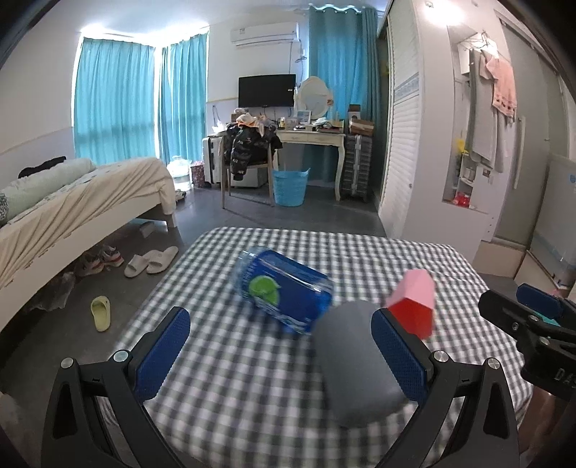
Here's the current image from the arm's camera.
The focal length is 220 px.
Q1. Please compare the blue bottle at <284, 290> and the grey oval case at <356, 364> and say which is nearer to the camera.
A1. grey oval case

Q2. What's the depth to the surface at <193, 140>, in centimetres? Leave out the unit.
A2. 286.7

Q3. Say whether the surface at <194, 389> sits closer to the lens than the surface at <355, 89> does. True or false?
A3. true

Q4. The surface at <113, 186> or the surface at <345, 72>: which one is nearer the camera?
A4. surface at <113, 186>

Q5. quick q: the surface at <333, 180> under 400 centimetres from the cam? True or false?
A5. true

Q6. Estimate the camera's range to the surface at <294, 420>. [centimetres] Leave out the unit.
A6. 14.8

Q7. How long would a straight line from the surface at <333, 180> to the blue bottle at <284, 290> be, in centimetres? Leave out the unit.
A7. 248.5

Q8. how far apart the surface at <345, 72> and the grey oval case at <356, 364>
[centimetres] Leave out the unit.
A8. 280.6

